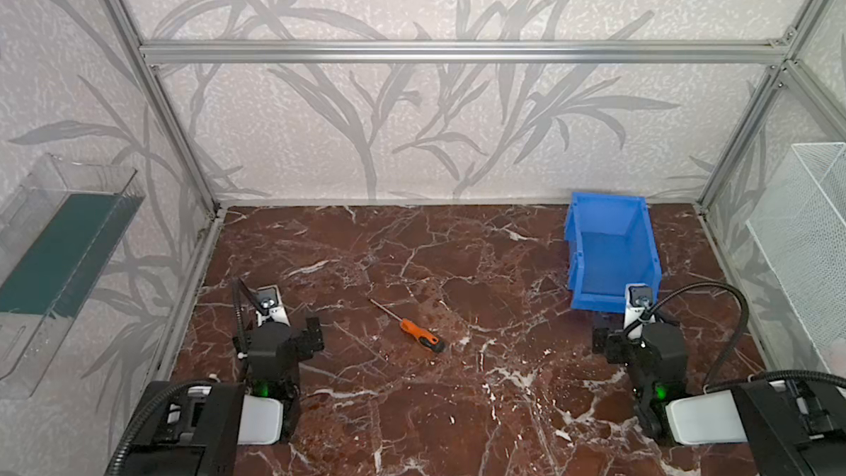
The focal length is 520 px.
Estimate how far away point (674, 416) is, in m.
0.69
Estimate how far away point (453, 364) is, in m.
0.97
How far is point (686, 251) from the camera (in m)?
1.15
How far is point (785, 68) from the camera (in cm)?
96.9
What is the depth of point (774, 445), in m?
0.48
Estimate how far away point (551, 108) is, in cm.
109.0
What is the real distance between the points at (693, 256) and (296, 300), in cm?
85.9
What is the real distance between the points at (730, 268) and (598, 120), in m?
0.45
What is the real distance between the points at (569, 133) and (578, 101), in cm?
8.3
